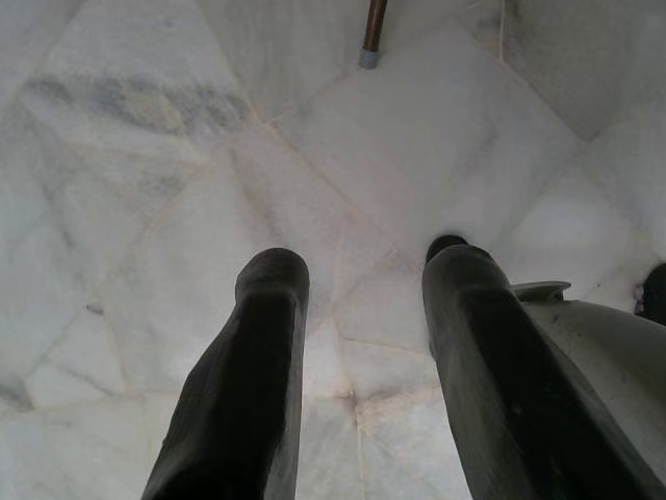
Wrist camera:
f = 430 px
> Let me know the depth of the pale tiled floor seen at <124, 156>. I need it in millimeters. Number only.
653
> depth of point <469, 163>
I need it in millimeters. Number only.
583
> Estimate the true distance between the pale tiled floor seen at <124, 156> and point <469, 163>. I need it in millimeters. Number only.
517
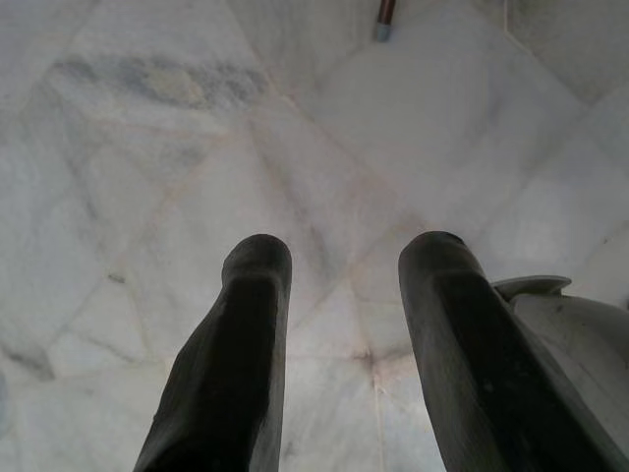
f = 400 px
> Let me know the depth of the pale marble floor tiles seen at <147, 147>. I need it in millimeters. Number only.
650
> depth of point <62, 298>
I need it in millimeters. Number only.
689
> Estimate the true distance between the pale marble floor tiles seen at <147, 147> and point <569, 125>. I need it in millimeters. Number only.
642
